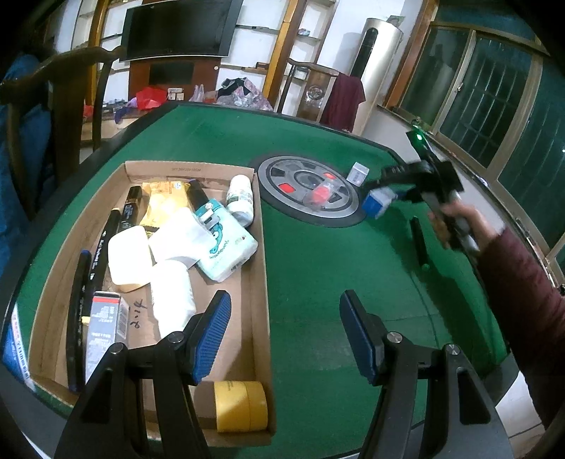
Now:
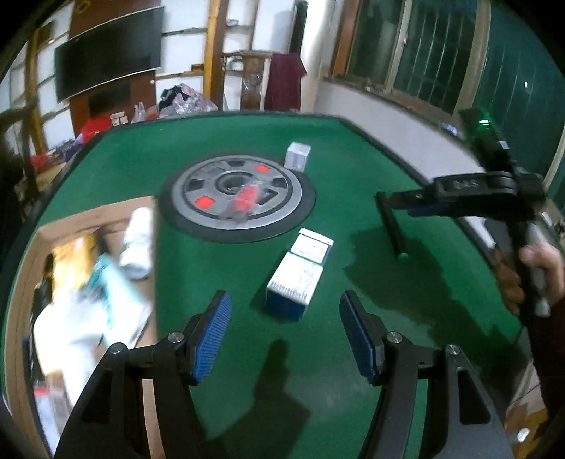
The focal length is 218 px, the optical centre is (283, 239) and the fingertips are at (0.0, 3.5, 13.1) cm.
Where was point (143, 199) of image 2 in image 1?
[244, 169]
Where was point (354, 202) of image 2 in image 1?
[395, 220]
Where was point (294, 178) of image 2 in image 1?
[353, 189]
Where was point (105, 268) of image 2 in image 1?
[218, 209]
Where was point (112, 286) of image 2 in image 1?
[224, 223]
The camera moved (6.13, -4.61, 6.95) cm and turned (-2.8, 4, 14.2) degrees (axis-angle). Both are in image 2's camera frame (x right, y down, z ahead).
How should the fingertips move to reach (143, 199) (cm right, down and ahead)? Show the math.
In image 1: (244, 169)
Lens distortion: too large to triangulate
Depth ~ 19.8 cm
Right of the camera ~ -15.1 cm
Down from the camera ~ -4.4 cm
Offset = (right, down, depth) - fingertips = (-15.1, -4.4, 19.8) - (0.0, 3.5, 13.1) = (-15.1, -7.9, 6.7) cm
If I closed now, would that point be between the fingertips? no
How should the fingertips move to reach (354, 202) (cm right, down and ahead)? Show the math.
In image 1: (395, 220)
Lens distortion: too large to triangulate
Depth ~ 31.5 cm
Right of the camera ~ 10.8 cm
Down from the camera ~ -5.6 cm
Offset = (right, down, depth) - fingertips = (10.8, -5.6, 31.5) - (0.0, 3.5, 13.1) = (10.8, -9.1, 18.4) cm
If I closed now, would that point be between the fingertips? no
